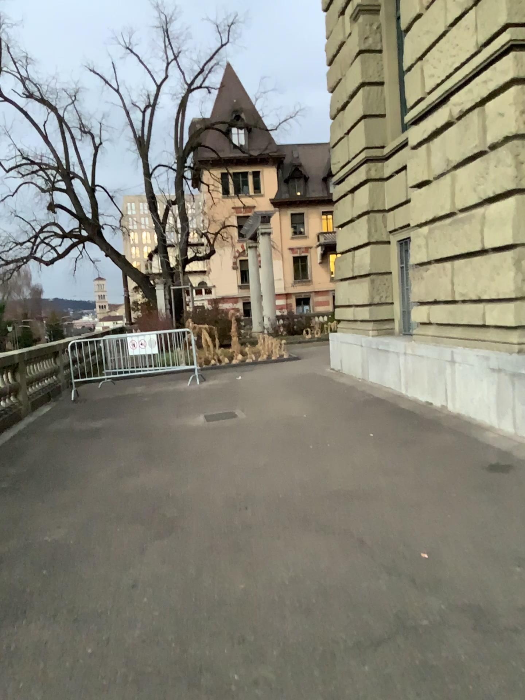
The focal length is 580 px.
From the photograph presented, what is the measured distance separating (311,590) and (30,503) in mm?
2716

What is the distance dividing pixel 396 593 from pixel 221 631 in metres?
0.84

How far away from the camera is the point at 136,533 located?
3.81m

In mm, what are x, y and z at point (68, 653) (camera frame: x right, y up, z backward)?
(-852, -1373, -2555)

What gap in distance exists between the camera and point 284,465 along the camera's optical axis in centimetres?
498

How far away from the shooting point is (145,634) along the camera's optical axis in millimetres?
2637

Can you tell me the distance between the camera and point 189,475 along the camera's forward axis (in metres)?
4.91

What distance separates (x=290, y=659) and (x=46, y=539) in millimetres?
2172

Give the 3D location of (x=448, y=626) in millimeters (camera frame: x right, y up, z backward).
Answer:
(795, -1206, -2459)

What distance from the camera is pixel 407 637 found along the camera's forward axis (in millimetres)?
2406

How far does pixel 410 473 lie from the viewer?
14.7 ft

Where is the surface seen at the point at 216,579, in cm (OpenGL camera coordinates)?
(-24, -126, -307)

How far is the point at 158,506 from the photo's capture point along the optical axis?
4273 millimetres

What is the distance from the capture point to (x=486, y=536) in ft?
10.8

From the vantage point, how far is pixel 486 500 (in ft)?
12.5
